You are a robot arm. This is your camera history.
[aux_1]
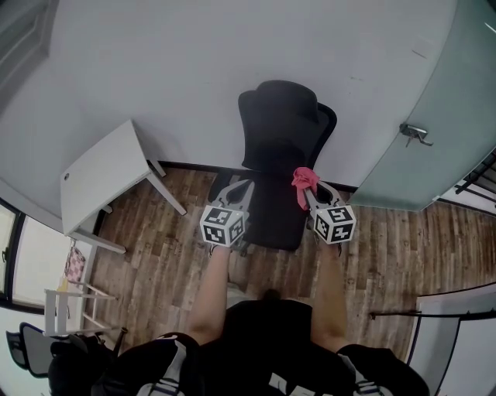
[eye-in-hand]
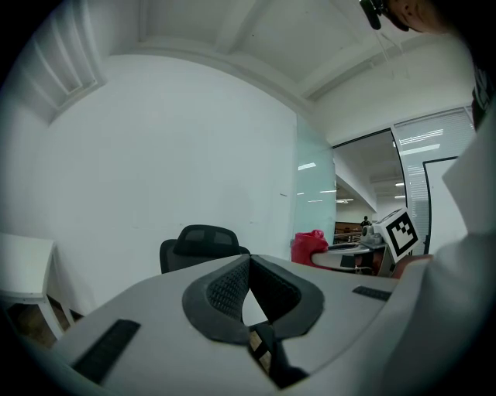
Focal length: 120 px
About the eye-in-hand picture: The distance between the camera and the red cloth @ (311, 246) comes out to 7.2 inches.
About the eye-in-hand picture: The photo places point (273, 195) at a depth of 38.8 inches.
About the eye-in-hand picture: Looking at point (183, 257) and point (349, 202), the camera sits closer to point (183, 257).
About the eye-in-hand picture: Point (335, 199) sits 54.7 inches from the camera.
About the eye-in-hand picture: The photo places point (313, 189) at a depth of 47.7 inches.
